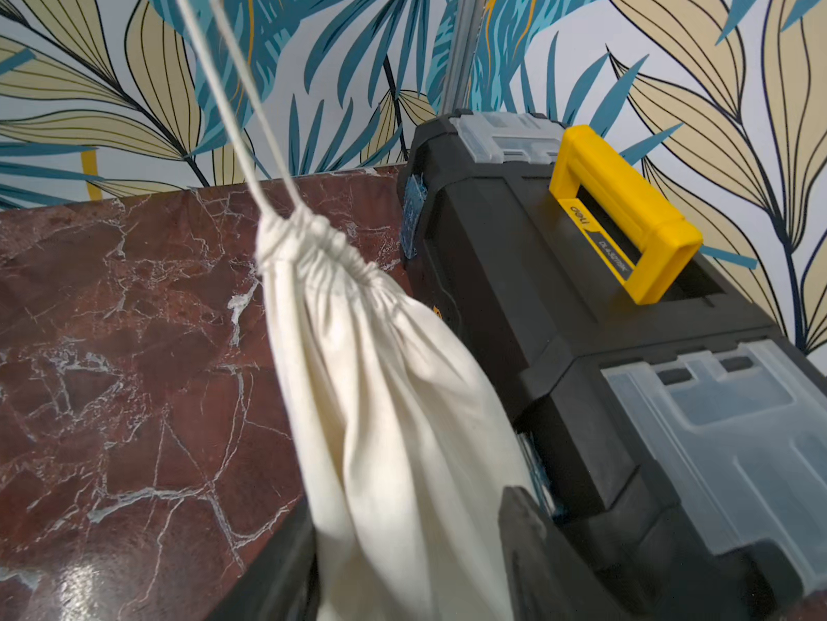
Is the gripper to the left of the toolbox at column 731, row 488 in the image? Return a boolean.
true
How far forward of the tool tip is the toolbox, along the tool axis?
about 4.3 centimetres
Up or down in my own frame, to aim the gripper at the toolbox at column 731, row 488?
down
